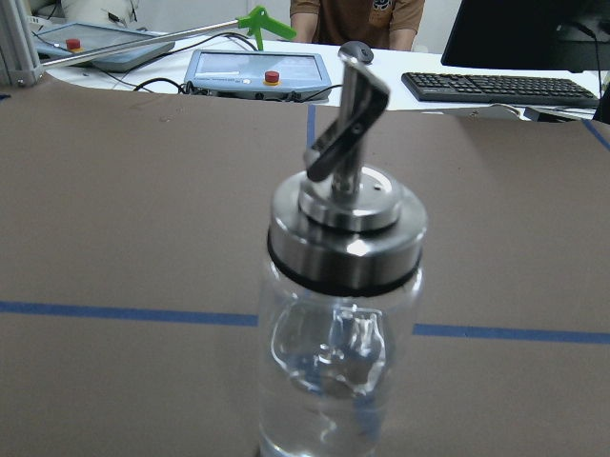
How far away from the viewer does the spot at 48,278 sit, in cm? 32.9 cm
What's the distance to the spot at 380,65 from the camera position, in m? 1.121 m
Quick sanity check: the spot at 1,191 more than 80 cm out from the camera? no
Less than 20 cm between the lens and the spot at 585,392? no
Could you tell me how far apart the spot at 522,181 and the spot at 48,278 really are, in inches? 19.0 in
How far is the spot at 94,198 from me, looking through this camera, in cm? 41.3 cm
